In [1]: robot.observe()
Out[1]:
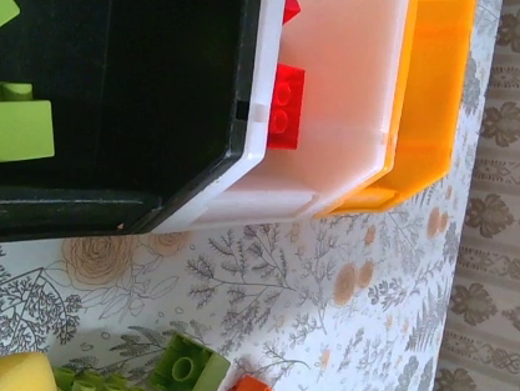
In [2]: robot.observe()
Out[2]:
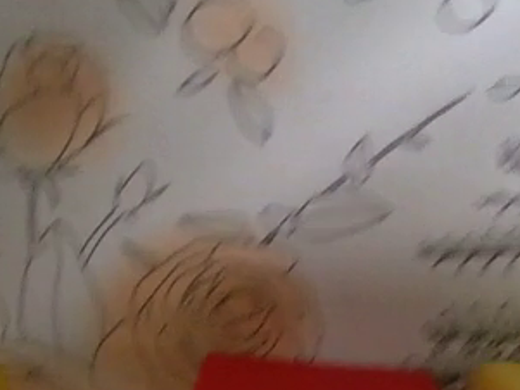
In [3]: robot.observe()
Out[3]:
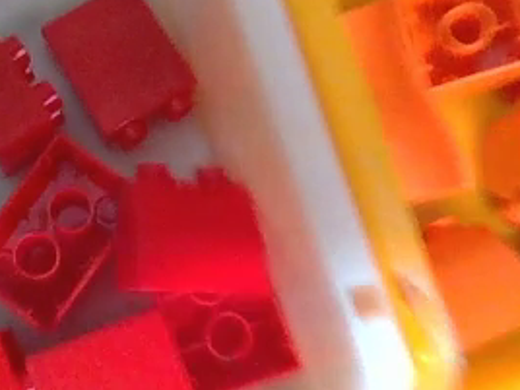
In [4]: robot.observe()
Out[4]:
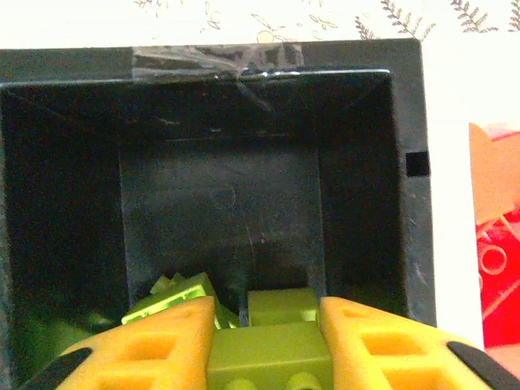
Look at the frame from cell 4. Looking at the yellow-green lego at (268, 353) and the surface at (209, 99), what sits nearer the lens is the yellow-green lego at (268, 353).
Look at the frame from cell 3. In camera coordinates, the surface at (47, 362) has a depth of 18.7 centimetres.
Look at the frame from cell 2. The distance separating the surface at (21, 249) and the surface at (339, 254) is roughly 4.5 centimetres.
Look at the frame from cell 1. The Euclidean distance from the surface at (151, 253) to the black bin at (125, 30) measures 11.1 centimetres.
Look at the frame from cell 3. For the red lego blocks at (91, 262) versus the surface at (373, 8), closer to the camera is the red lego blocks at (91, 262).
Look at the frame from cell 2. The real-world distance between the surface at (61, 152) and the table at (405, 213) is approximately 4.8 centimetres.
